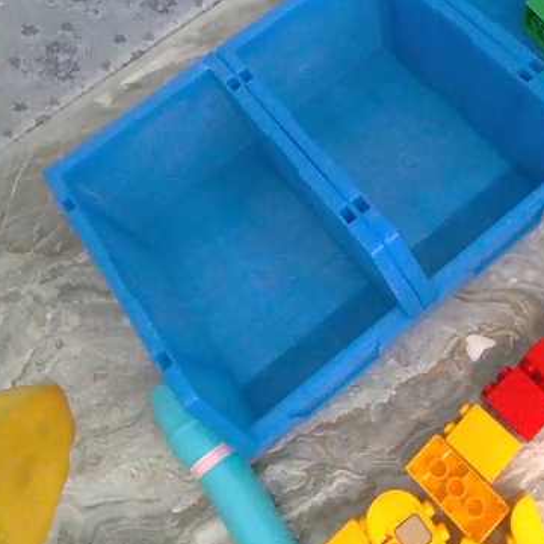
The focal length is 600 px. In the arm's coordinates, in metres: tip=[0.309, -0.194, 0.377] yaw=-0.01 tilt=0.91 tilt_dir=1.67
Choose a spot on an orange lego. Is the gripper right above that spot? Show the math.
Orange lego: pixel (463, 494)
Where the gripper would land: (434, 467)
Offset right in the picture ~ 0.017 m
Offset up in the picture ~ -0.017 m
Picture right, in the arm's axes = (cos(yaw), sin(yaw)) = (cos(-0.01), sin(-0.01)) = (1.000, -0.010)
Picture up, in the arm's axes = (-sin(yaw), cos(yaw)) = (0.010, 1.000)
Move = offset right * picture right + offset up * picture up = 0.017 * (1.000, -0.010) + (-0.017) * (0.010, 1.000) = (0.017, -0.017) m
Goal = tip + move = (0.309, -0.194) + (0.017, -0.017) = (0.326, -0.211) m
Length of the move = sqrt(0.017**2 + (-0.017)**2) = 0.024 m
Lined up (within 0.02 m)? 0.024 >= 0.02, so no
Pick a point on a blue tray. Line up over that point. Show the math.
Blue tray: pixel (207, 198)
Where the gripper would land: (434, 467)
Offset right in the picture ~ -0.185 m
Offset up in the picture ~ 0.212 m
Picture right, in the arm's axes = (cos(yaw), sin(yaw)) = (cos(-0.01), sin(-0.01)) = (1.000, -0.010)
Picture up, in the arm's axes = (-sin(yaw), cos(yaw)) = (0.010, 1.000)
Move = offset right * picture right + offset up * picture up = -0.185 * (1.000, -0.010) + 0.212 * (0.010, 1.000) = (-0.183, 0.214) m
Goal = tip + move = (0.309, -0.194) + (-0.183, 0.214) = (0.126, 0.020) m
Length of the move = sqrt((-0.183)**2 + 0.214**2) = 0.282 m
Already lined up (within 0.02 m)? 0.282 >= 0.02, so no
